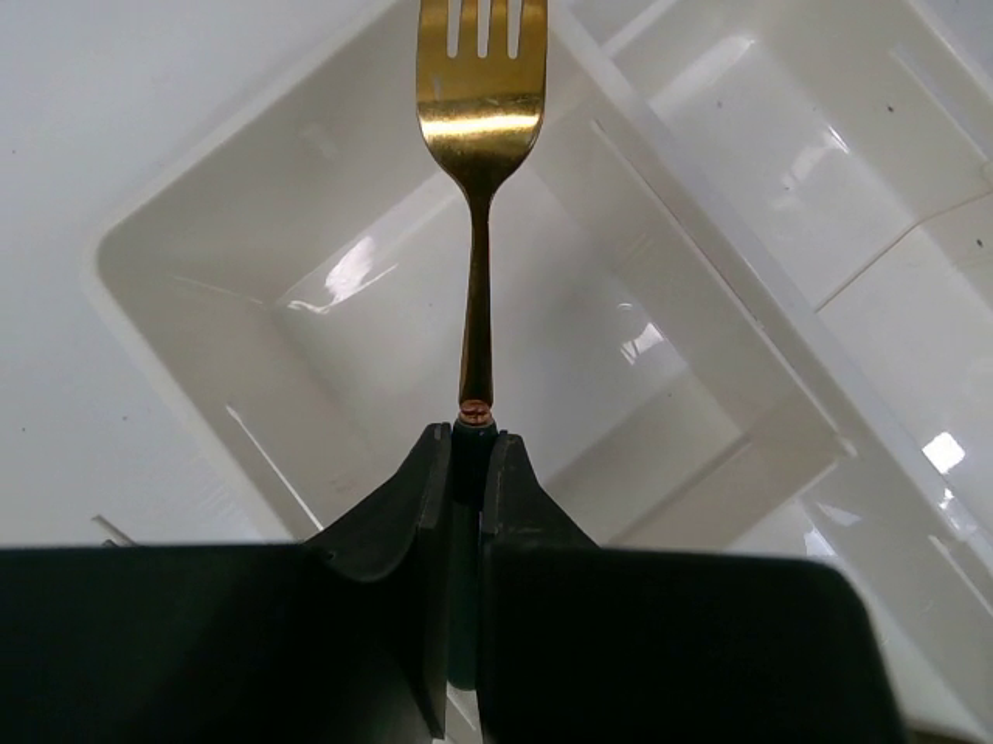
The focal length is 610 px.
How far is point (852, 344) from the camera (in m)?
0.238
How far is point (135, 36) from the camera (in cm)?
24.4
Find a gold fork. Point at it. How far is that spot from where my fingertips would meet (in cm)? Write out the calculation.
Where the fingertips would meet: pixel (471, 445), depth ≈ 14.9 cm
Gold fork: pixel (481, 104), depth ≈ 11.3 cm
Ahead = object depth - fingertip depth = 11.3 - 14.9 = -3.6 cm
Right of the fingertips ≈ 0.3 cm
Down from the fingertips ≈ -6.8 cm
Straight-line distance = sqrt(ahead^2 + right^2 + down^2) = sqrt((-3.6)^2 + 0.3^2 + (-6.8)^2) = 7.7 cm
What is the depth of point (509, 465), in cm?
11.6
